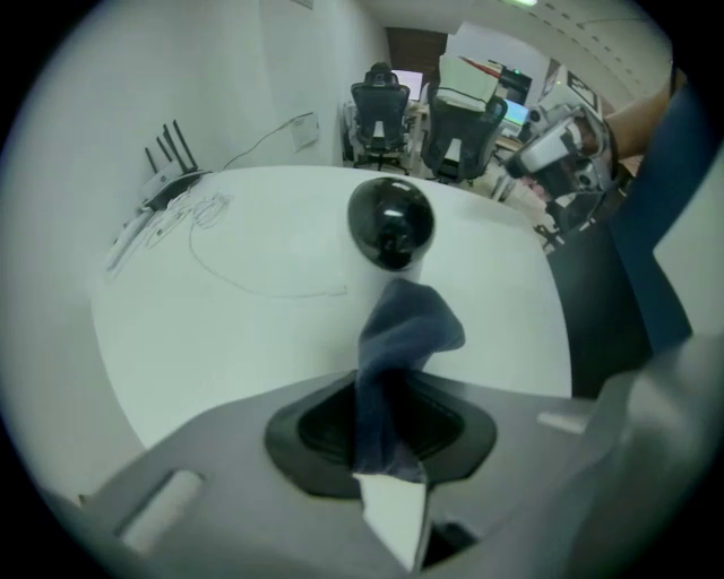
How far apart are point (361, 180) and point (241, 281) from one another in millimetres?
273

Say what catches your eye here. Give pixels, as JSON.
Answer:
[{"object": "cloth", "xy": [399, 340]}]

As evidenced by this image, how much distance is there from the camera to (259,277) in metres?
0.185

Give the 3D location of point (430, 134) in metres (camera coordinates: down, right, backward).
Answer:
(-1.114, 0.448, -0.939)

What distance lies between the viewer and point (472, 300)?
7.08 inches

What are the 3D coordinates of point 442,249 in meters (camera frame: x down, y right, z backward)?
(-0.052, 0.100, -0.215)

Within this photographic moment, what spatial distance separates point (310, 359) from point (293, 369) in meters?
0.019

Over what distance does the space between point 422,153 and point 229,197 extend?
56.26 inches

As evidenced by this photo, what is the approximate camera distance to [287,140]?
0.750 metres

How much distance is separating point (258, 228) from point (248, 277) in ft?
0.303

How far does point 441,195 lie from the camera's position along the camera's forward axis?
0.931 feet

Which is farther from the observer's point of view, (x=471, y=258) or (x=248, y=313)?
(x=471, y=258)

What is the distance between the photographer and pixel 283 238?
218mm

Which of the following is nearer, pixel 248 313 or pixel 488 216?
pixel 248 313

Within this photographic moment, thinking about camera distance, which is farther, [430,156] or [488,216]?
[430,156]

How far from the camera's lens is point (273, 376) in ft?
0.442

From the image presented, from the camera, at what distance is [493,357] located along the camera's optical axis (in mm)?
150

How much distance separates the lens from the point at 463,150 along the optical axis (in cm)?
89.3
